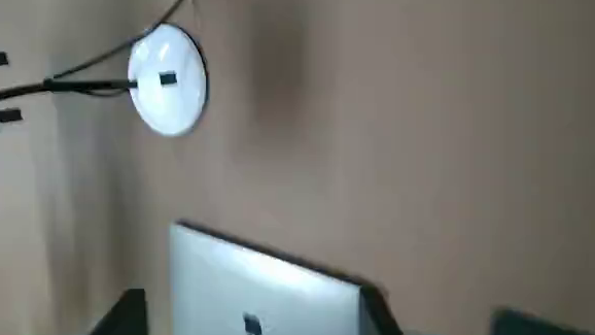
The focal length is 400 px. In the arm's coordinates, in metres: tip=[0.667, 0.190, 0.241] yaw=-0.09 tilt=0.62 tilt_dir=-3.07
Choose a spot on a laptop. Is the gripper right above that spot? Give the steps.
Laptop: at (281, 328)
Going straight down, the gripper lands at: (426, 169)
Error right in the image: about -0.150 m
Error up in the image: about -0.210 m
Image right, in the arm's axes = (cos(yaw), sin(yaw)) = (cos(-0.09), sin(-0.09)) = (0.996, -0.090)
Image up, in the arm's axes = (-sin(yaw), cos(yaw)) = (0.090, 0.996)
Move = error right * image right + error up * image up = -0.150 * (0.996, -0.090) + (-0.210) * (0.090, 0.996) = (-0.168, -0.196) m
Goal = tip + move = (0.667, 0.190) + (-0.168, -0.196) = (0.499, -0.006) m
Distance to move = sqrt((-0.168)^2 + (-0.196)^2) = 0.258 m
Lined up (within 0.02 m)? 0.258 >= 0.02, so no
